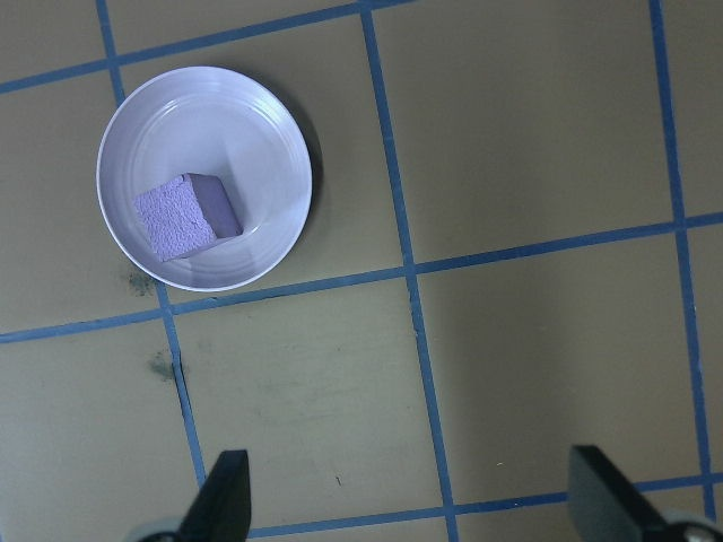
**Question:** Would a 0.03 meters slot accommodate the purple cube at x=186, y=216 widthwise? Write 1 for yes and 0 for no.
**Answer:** 0

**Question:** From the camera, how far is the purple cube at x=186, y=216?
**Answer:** Seen from the camera, the purple cube at x=186, y=216 lies at a depth of 42.4 centimeters.

